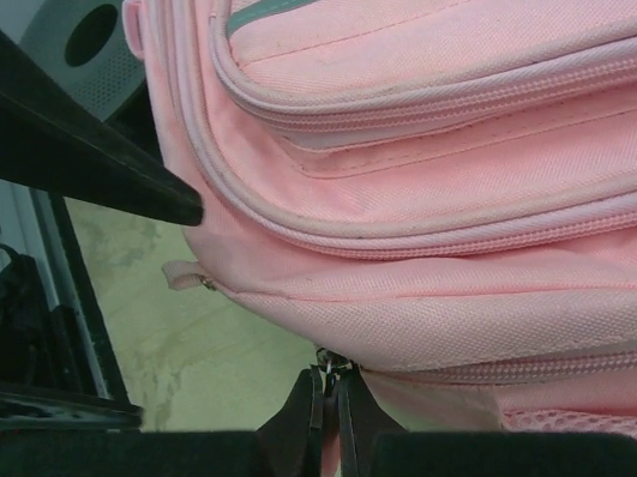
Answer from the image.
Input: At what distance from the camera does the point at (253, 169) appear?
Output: It's roughly 15.9 cm from the lens.
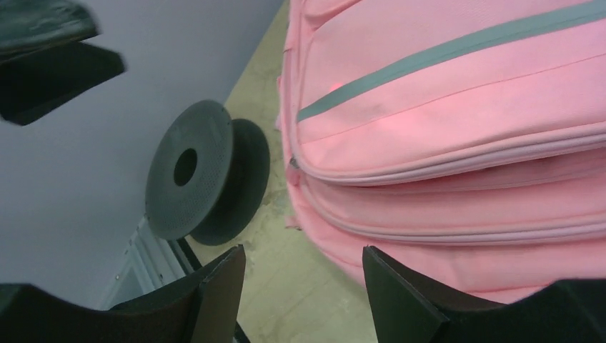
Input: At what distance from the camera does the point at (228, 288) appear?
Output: It's roughly 10.8 cm from the lens.
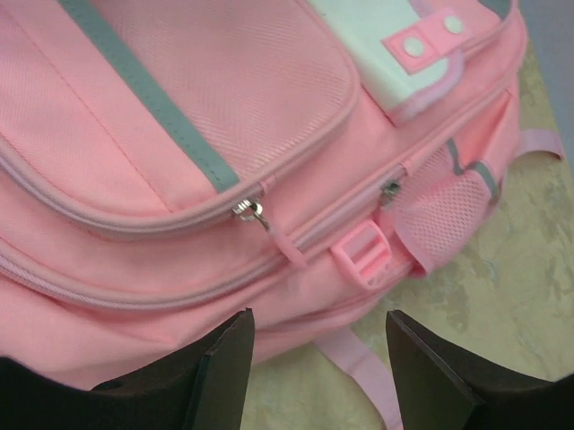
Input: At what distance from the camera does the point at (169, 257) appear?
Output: It's roughly 17.1 cm from the lens.
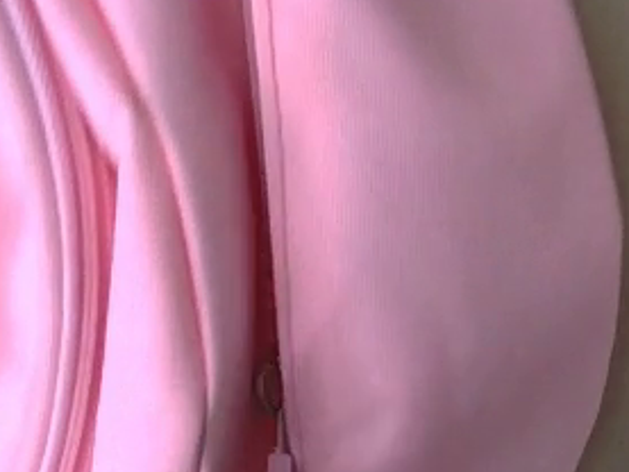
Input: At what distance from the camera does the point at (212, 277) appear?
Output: It's roughly 14.2 cm from the lens.
